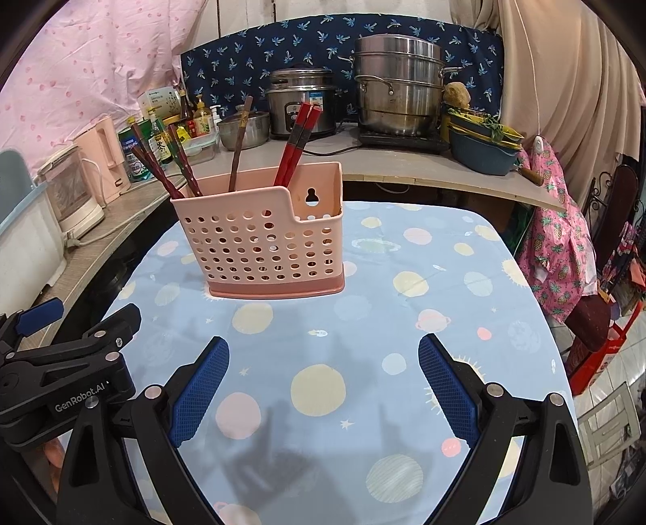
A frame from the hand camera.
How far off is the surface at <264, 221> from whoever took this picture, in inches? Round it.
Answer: Along the camera's viewing axis, the surface at <264, 221> is 9in out.
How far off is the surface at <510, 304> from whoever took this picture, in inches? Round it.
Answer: Along the camera's viewing axis, the surface at <510, 304> is 11in out.
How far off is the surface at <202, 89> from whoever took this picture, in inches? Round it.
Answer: Along the camera's viewing axis, the surface at <202, 89> is 34in out.
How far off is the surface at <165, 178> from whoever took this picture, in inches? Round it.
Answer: Along the camera's viewing axis, the surface at <165, 178> is 8in out.
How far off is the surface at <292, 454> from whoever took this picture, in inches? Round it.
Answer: Along the camera's viewing axis, the surface at <292, 454> is 7in out.
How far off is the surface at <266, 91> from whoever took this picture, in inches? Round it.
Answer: Along the camera's viewing axis, the surface at <266, 91> is 27in out.
